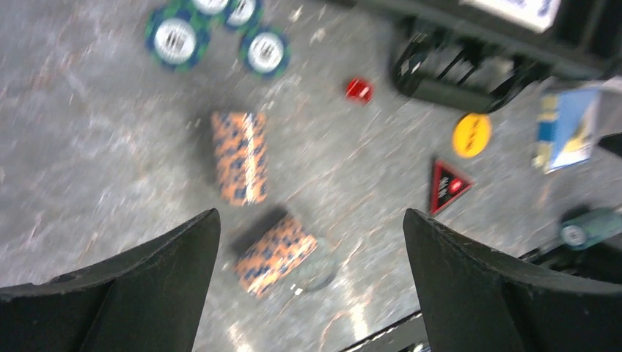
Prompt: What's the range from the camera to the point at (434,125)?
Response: about 32.8 centimetres

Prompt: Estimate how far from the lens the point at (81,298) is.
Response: about 6.0 centimetres

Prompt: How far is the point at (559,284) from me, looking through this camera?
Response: about 6.3 centimetres

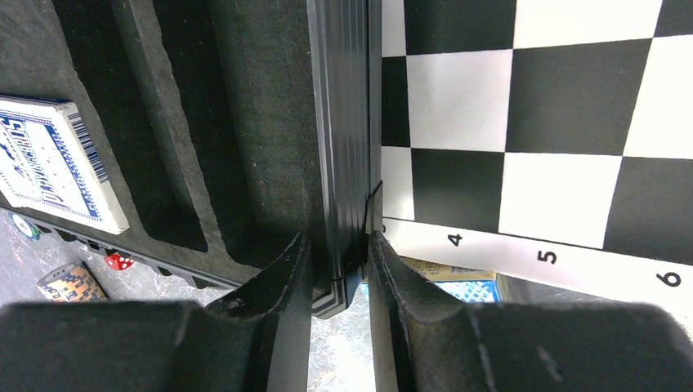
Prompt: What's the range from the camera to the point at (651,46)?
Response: about 10.7 centimetres

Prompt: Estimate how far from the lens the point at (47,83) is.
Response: about 14.9 centimetres

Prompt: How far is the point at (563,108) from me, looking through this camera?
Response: about 12.4 centimetres

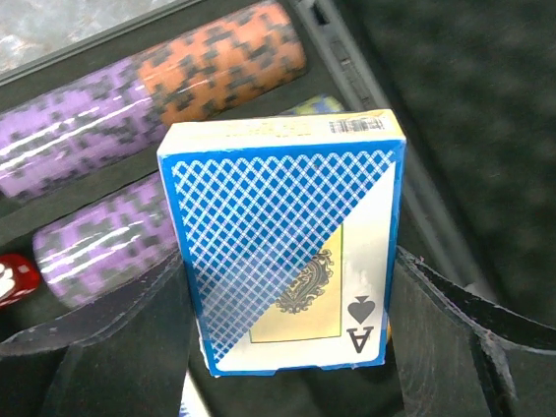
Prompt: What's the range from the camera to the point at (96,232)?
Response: about 16.7 centimetres

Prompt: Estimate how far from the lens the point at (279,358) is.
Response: about 14.3 centimetres

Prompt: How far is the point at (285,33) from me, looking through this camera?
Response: about 18.3 centimetres

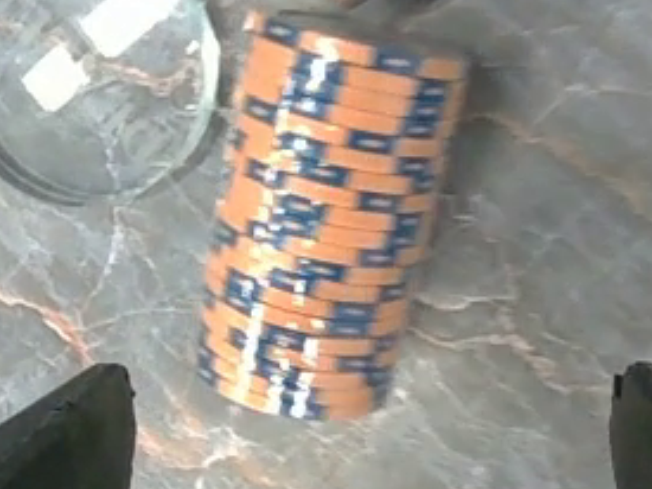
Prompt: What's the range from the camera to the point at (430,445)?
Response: about 22.2 centimetres

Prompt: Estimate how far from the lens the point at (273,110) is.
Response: about 16.6 centimetres

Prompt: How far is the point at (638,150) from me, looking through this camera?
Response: about 19.6 centimetres

